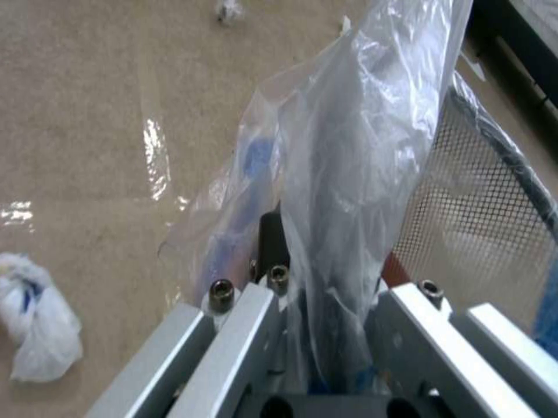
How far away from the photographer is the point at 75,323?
15.01 inches

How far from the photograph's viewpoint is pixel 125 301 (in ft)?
1.463

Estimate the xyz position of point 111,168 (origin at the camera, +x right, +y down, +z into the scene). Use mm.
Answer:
(-315, -56, 527)

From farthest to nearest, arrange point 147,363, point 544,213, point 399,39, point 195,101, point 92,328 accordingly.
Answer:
point 195,101 > point 92,328 > point 544,213 > point 399,39 > point 147,363

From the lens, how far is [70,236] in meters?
0.449

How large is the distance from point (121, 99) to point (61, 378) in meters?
0.418

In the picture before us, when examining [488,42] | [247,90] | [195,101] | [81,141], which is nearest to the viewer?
[81,141]

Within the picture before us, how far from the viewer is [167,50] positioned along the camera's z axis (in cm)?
72.6

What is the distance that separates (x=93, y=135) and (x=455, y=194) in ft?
1.959

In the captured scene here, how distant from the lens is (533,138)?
79.72 inches

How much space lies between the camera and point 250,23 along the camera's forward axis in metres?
0.961

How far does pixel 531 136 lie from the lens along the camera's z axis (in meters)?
2.041

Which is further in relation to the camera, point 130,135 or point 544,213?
point 130,135

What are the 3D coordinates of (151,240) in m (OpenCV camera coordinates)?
(-0.229, 0.043, 0.506)

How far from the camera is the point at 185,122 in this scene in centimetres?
65.5

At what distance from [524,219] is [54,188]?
0.604 m

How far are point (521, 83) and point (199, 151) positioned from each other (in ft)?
8.832

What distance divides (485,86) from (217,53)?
2.158m

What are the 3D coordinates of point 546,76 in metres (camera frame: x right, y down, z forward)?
(1.937, -0.720, 2.047)

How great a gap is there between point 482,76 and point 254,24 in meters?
2.023

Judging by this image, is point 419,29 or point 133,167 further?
point 133,167

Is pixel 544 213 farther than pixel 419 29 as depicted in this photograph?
Yes

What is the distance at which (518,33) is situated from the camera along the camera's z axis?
2.167 m
